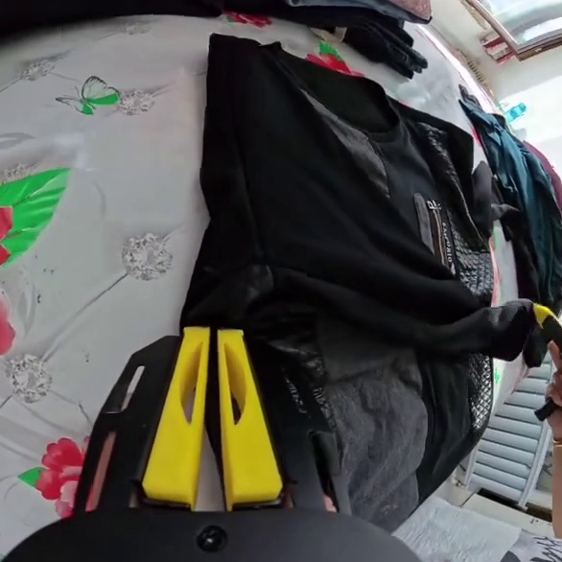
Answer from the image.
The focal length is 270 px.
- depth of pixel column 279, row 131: 20.3 cm.
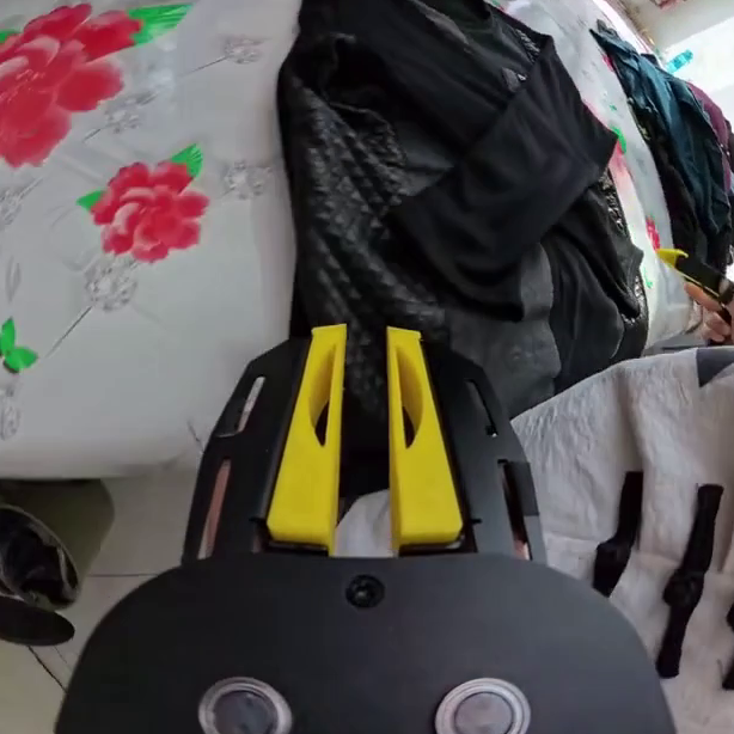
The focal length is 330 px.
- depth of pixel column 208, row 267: 18.2 cm.
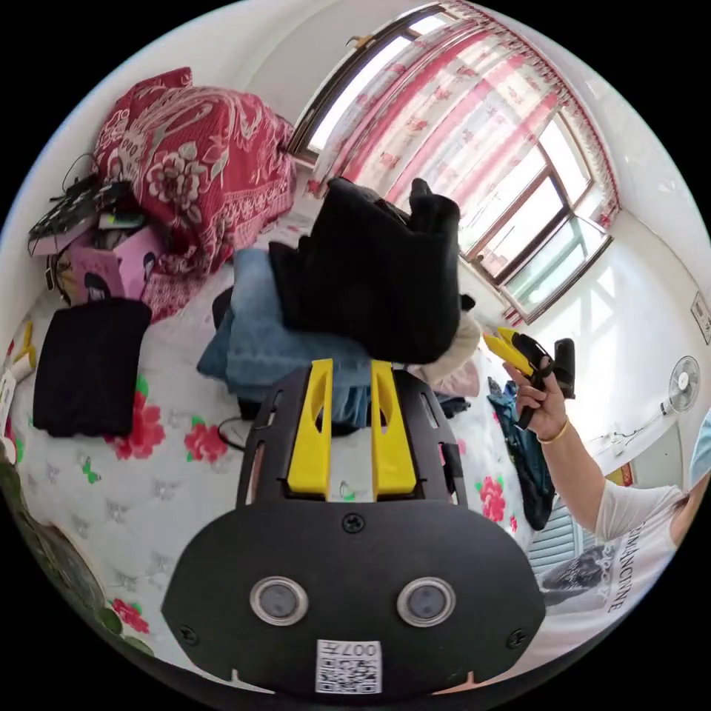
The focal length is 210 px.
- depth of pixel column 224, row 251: 48.0 cm.
